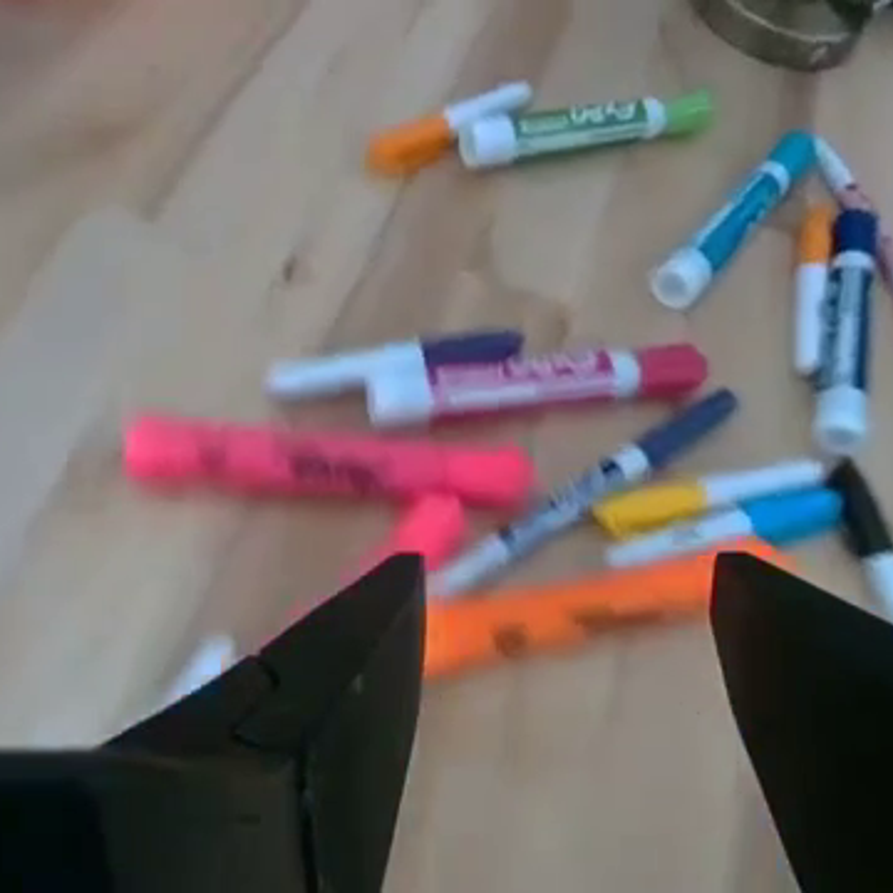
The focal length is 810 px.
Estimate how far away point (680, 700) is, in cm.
24.2
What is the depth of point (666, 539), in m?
0.257
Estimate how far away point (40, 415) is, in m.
0.244
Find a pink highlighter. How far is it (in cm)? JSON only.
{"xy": [326, 460], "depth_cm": 24.2}
